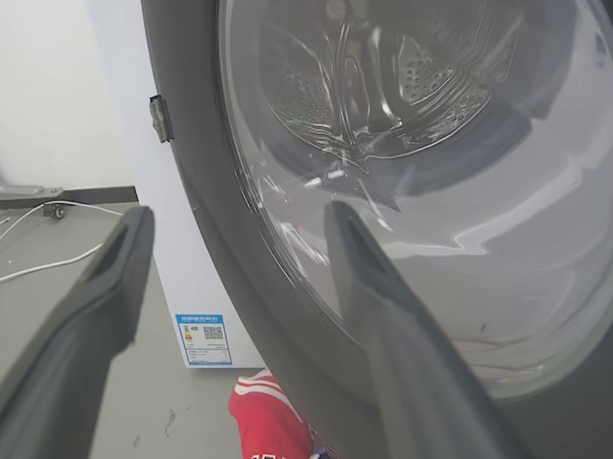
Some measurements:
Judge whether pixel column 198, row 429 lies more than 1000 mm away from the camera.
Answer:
No.
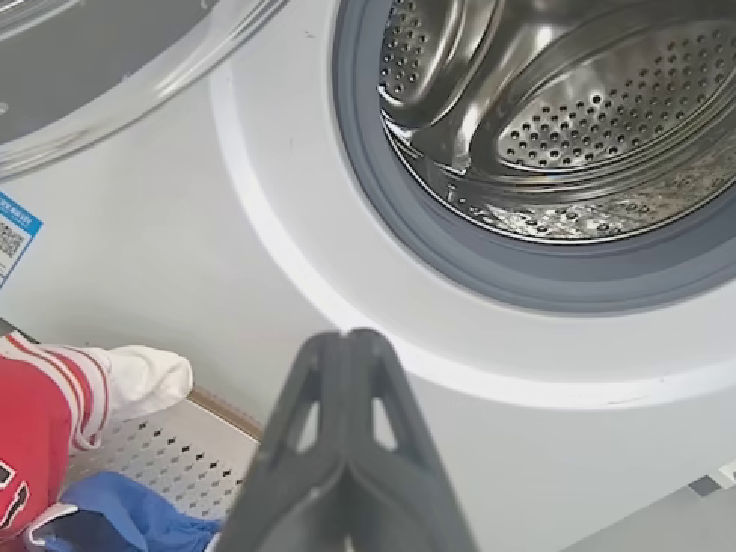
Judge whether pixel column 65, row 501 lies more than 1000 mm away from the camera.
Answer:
No.
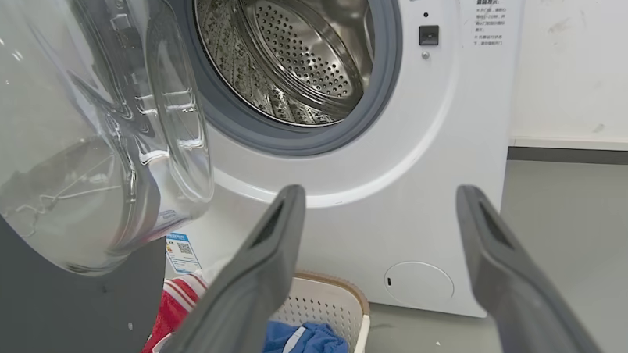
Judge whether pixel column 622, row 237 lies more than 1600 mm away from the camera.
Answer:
No.
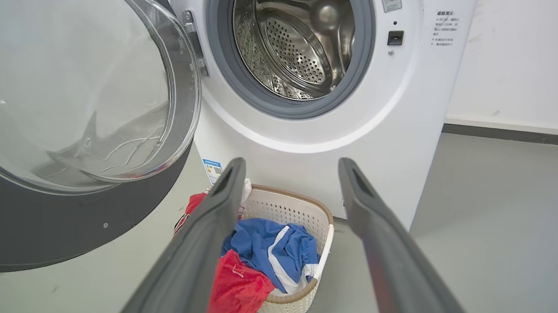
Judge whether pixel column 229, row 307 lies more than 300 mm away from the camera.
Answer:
Yes.
